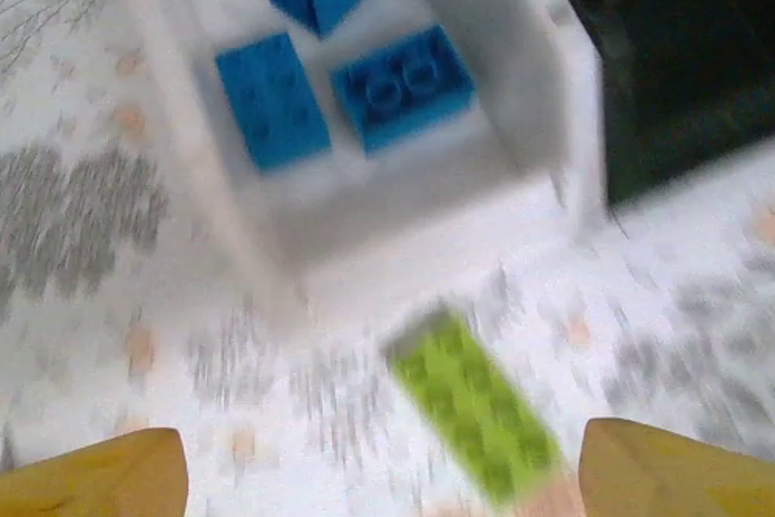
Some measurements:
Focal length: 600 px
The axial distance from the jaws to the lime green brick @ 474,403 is 3.8 in.
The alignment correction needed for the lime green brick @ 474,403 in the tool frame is 1.4 in right and 3.0 in down.
